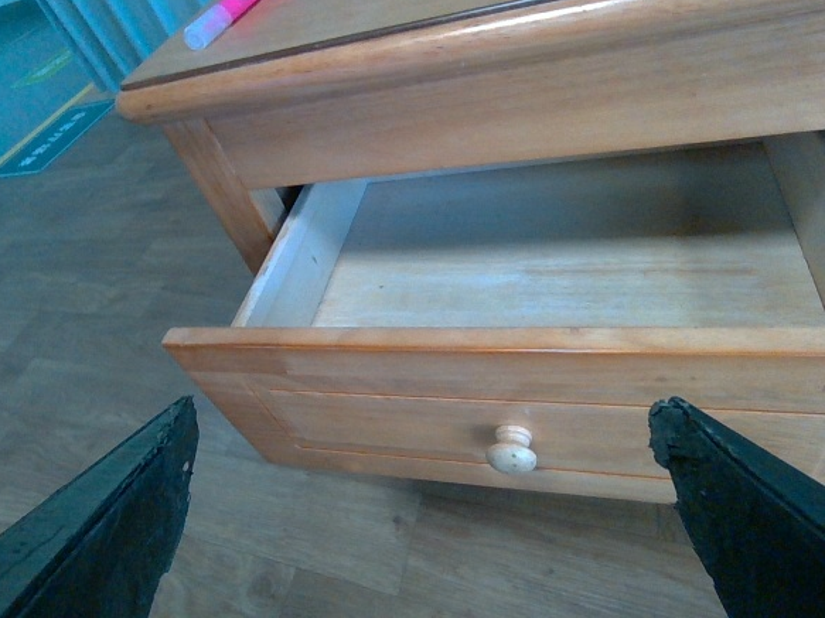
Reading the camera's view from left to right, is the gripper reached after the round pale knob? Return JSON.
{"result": "no"}
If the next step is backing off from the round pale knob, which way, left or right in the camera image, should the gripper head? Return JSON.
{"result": "left"}
